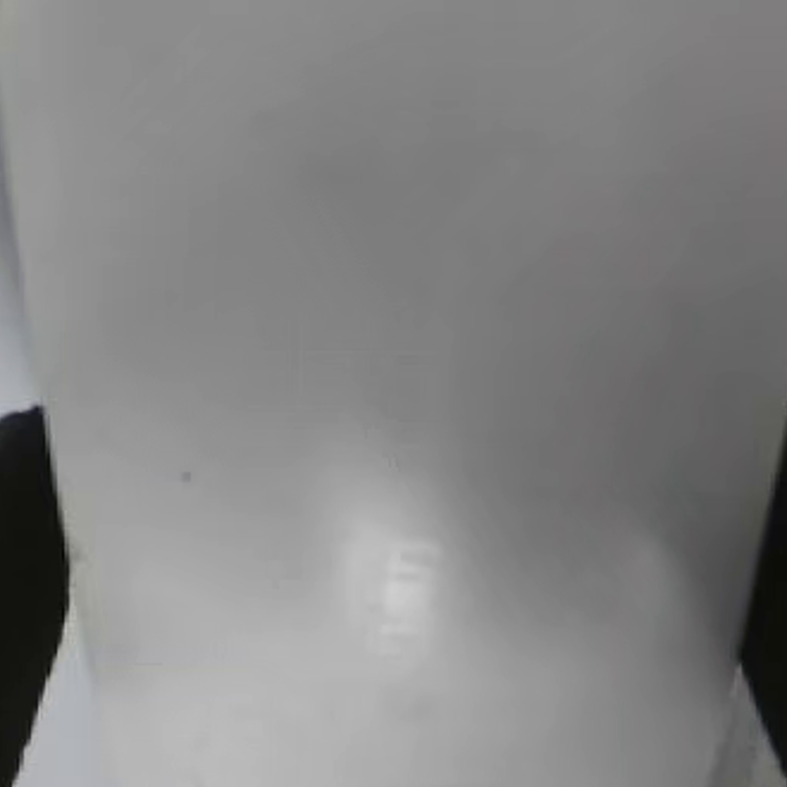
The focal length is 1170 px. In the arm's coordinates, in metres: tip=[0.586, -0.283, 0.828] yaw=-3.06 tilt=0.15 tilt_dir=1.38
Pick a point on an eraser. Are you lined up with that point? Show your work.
Eraser: pixel (413, 330)
Going straight down, the gripper lands at: (394, 483)
Gap right in the picture ≈ 0.002 m
Gap up in the picture ≈ 0.032 m
Picture right, in the arm's axes = (cos(yaw), sin(yaw)) = (cos(-3.06), sin(-3.06)) = (-0.997, -0.082)
Picture up, in the arm's axes = (-sin(yaw), cos(yaw)) = (0.082, -0.997)
Move = gap right × picture right + gap up × picture up = 0.002 × (-0.997, -0.082) + 0.032 × (0.082, -0.997) = (0.001, -0.032) m
Goal = tip + move = (0.586, -0.283) + (0.001, -0.032) = (0.587, -0.315) m
Distance to move = √(0.001² + (-0.032)²) = 0.032 m
Lined up (within 0.02 m)? 0.032 ≥ 0.02, so no
